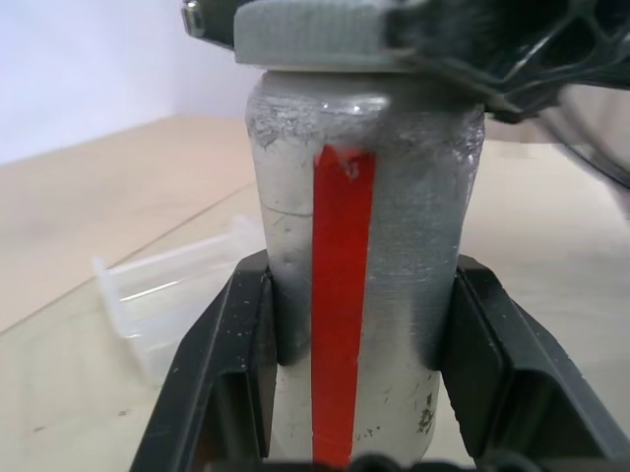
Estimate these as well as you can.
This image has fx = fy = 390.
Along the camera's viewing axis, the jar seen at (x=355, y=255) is 65 millimeters out.
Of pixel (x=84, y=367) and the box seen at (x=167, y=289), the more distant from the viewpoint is the box seen at (x=167, y=289).
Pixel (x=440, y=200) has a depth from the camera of 63 millimeters.
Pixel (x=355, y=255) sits 65 millimeters from the camera.
